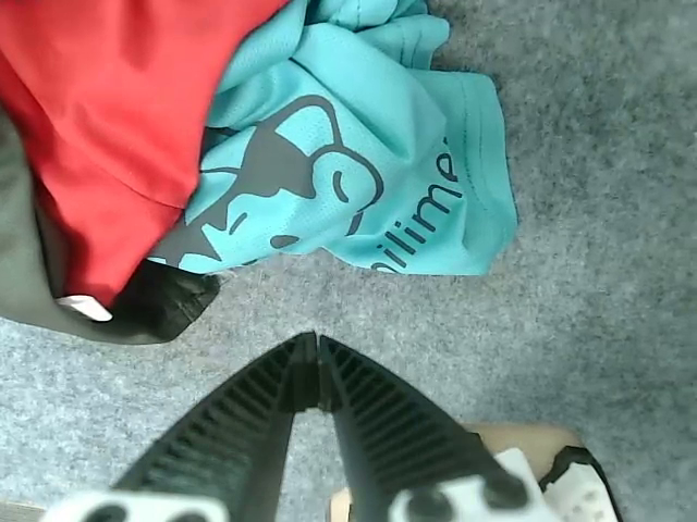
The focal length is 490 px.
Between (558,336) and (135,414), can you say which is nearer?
(558,336)

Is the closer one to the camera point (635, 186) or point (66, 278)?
point (66, 278)

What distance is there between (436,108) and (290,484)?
0.645ft

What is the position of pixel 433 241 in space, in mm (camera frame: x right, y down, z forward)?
(34, -8, 188)

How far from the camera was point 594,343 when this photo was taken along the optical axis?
0.729 ft

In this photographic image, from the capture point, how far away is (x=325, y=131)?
0.511 feet

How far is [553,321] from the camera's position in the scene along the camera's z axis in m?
0.221

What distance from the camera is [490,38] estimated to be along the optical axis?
194mm

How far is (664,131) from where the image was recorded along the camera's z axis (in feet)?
0.649

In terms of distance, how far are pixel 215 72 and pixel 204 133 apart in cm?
2.0

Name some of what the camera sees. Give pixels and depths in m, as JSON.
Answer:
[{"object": "teal shirt", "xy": [359, 163], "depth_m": 0.159}, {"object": "red shirt", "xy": [110, 121], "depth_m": 0.156}]

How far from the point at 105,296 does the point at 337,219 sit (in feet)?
0.284

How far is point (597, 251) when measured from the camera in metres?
0.212

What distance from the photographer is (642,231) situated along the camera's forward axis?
208mm

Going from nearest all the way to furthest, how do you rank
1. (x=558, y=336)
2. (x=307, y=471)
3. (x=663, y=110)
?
(x=663, y=110), (x=558, y=336), (x=307, y=471)

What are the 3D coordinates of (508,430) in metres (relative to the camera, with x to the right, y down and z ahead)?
(0.077, 0.080, 0.235)

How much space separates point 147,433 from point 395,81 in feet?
0.693

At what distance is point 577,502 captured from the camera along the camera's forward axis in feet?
0.744
